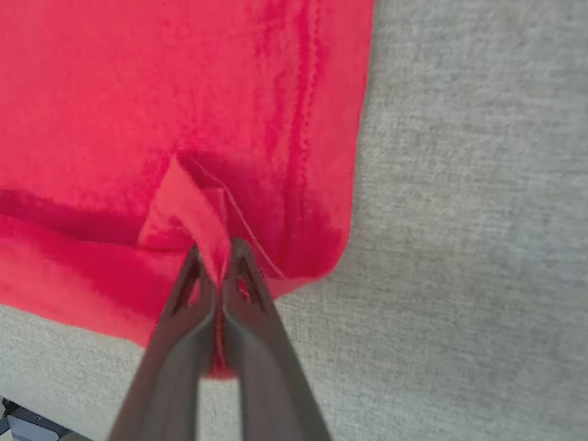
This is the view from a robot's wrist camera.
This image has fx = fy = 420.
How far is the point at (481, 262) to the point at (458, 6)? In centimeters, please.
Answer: 5.9 cm
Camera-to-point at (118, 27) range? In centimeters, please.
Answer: 11.0 cm
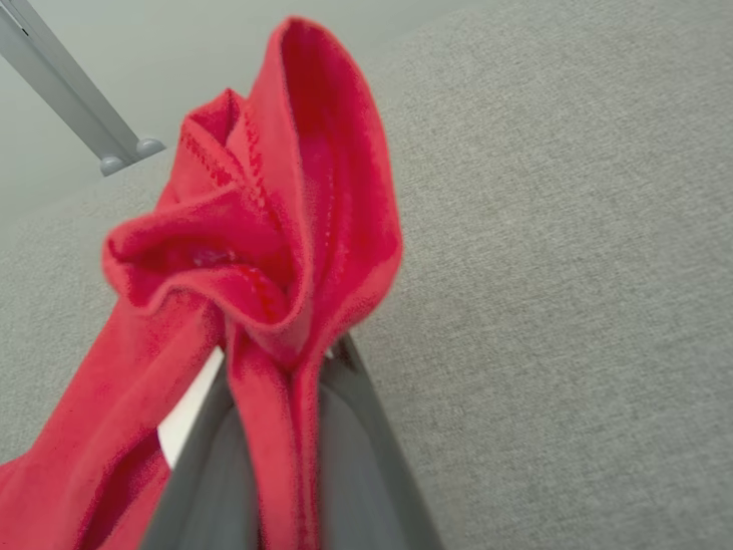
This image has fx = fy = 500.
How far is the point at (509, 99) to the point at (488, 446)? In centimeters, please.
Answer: 18.3 cm
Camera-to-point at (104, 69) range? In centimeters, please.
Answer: 58.7 cm
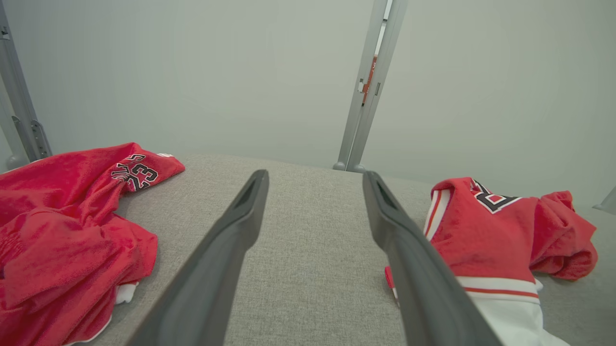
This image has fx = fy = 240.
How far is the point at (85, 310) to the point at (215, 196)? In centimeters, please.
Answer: 18.5 cm
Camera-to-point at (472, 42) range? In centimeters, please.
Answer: 59.9 cm
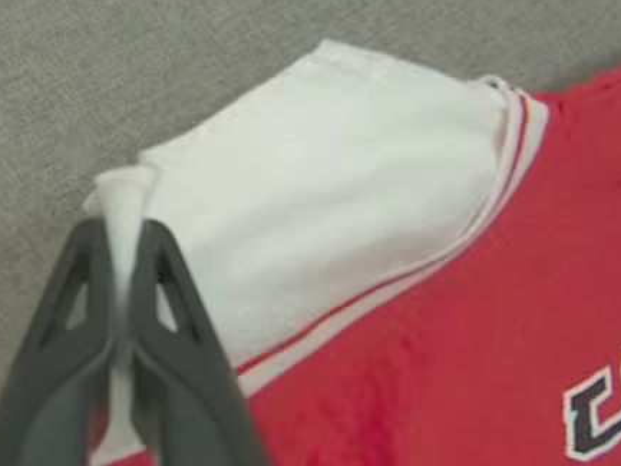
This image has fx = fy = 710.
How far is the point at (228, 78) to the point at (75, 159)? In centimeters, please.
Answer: 5.8 cm
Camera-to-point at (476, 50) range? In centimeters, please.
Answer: 26.5 cm
